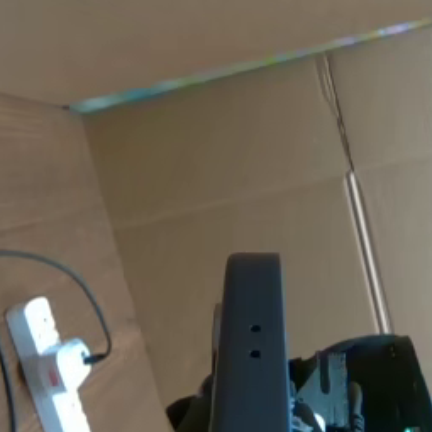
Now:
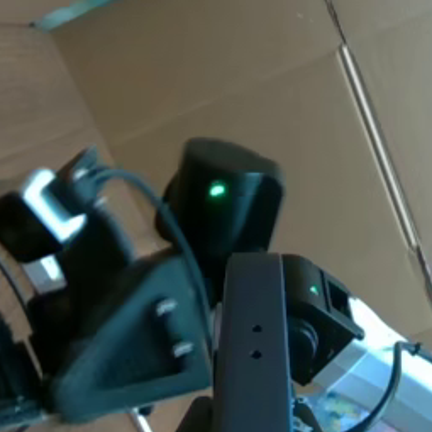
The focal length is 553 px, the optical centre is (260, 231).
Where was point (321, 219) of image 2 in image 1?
[306, 332]
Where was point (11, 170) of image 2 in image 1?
[20, 241]
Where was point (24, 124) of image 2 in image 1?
[42, 198]
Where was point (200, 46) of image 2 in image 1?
[219, 152]
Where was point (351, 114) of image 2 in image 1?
[350, 237]
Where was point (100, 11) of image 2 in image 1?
[132, 105]
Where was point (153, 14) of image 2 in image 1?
[180, 116]
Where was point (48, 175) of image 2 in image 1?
moved
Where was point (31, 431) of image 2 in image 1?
out of view
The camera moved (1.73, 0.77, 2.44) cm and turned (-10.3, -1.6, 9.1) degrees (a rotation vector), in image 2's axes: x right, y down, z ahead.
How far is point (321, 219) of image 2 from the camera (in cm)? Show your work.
Match in image 1: (306, 332)
Lens distortion: small
Corrected for the turn = (306, 332) rotated by (10.3, 1.6, -9.1) degrees = (328, 222)
Parallax in x = 328 − 321 = 7 px, too small to triangulate
Estimated depth ≈ 99.7 cm
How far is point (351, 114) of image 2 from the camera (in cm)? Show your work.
Match in image 1: (350, 237)
Lens distortion: small
Corrected for the turn = (350, 237) rotated by (10.3, 1.6, -9.1) degrees = (359, 121)
Parallax in x = 359 − 351 = 8 px, too small to triangulate
Estimated depth ≈ 93.3 cm
